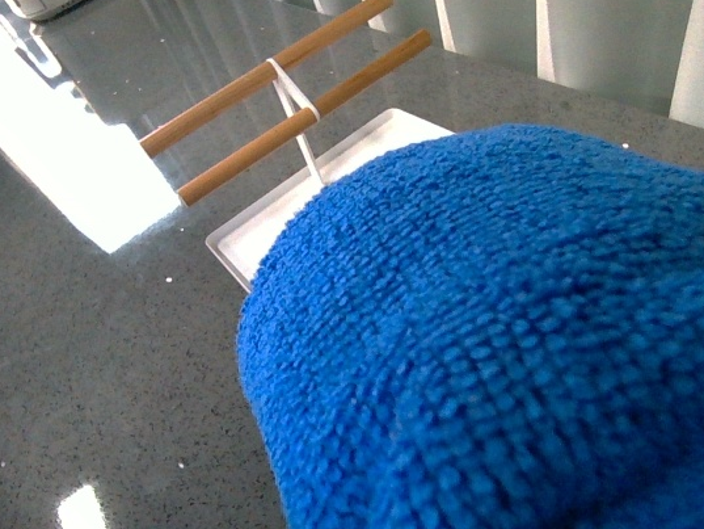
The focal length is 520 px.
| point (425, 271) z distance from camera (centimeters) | 7.1 |
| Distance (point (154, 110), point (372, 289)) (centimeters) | 79.8 |
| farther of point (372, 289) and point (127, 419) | point (127, 419) |
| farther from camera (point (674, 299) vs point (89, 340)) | point (89, 340) |
